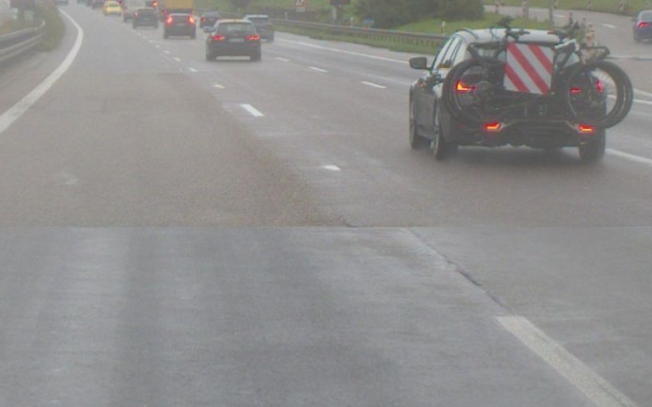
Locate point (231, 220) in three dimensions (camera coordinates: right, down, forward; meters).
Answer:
(-0.65, 0.11, 20.18)

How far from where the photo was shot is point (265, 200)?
2219 cm

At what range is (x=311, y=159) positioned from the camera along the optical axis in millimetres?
27945

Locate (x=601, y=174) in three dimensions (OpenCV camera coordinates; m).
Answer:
(2.42, -0.26, 25.74)

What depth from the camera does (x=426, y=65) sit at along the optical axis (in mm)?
29286

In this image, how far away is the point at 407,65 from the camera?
2918 centimetres

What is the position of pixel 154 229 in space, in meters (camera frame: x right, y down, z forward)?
(-1.13, 0.17, 19.18)

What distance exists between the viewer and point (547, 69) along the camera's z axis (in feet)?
95.7

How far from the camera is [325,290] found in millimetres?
15379

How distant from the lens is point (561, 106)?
1149 inches

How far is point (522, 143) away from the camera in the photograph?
95.8 feet

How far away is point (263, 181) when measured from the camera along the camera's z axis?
24458 millimetres
